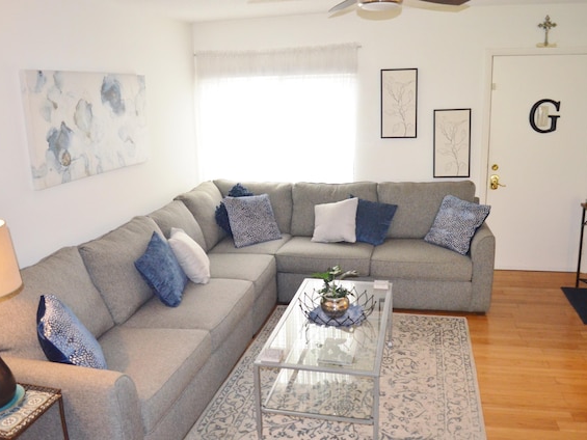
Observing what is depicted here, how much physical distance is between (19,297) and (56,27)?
5.71 ft

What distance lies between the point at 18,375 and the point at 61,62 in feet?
6.62

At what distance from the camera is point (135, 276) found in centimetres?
345

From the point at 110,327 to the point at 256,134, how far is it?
2830 mm

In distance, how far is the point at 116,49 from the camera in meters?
4.11

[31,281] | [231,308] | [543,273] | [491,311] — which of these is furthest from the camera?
[543,273]

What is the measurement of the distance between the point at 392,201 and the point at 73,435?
3314mm

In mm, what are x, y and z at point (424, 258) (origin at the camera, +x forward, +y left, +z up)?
(4355, -1030, -306)

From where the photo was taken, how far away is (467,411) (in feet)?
10.2

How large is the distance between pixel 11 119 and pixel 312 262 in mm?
2400

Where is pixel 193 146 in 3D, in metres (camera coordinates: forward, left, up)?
(5.66, 1.02, 0.75)

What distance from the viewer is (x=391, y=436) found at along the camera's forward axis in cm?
292

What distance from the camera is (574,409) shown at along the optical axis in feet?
10.2

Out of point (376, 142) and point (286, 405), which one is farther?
point (376, 142)

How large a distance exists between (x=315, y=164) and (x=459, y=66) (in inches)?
63.7

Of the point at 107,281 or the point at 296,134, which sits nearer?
the point at 107,281

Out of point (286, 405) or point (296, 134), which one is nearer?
point (286, 405)

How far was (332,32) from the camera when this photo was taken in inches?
206

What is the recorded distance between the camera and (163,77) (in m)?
4.93

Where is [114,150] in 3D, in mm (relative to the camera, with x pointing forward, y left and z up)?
(4048, 1307, 505)

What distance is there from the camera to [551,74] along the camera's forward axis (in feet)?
16.3

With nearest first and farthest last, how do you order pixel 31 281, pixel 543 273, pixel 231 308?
pixel 31 281 → pixel 231 308 → pixel 543 273

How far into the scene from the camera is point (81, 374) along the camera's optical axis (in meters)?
2.32
